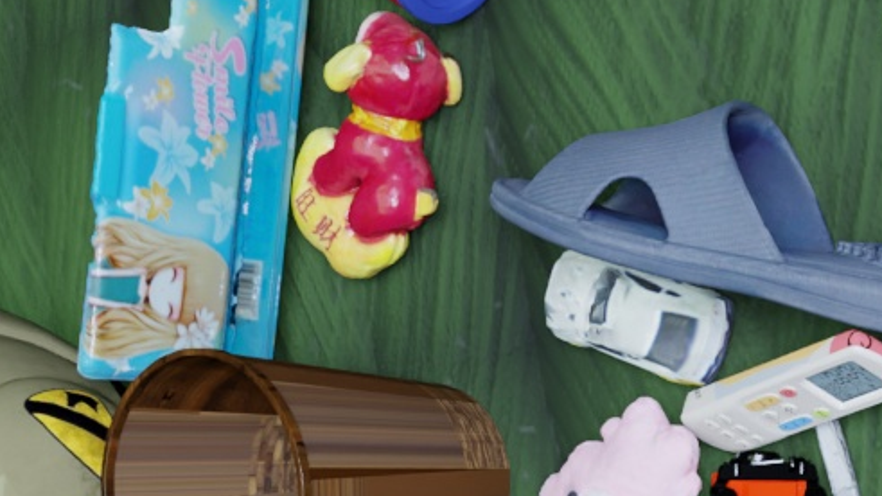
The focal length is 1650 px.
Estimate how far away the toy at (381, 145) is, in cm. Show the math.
Edge pixels: (412, 23), (336, 272)
Real span ≈ 13.6 cm
Apparent span = √((412 − 336)² + (272 − 23)²) = 260 px
Distance = focal length × real span ÷ apparent span = 1650 × 13.6 ÷ 260 = 86.3 cm
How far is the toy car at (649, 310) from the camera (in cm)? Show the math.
Edge pixels: (545, 294), (727, 345)
Real span ≈ 9.1 cm
Apparent span = √((727 − 545)² + (345 − 294)²) = 189 px
Distance = focal length × real span ÷ apparent span = 1650 × 9.1 ÷ 189 = 79.4 cm
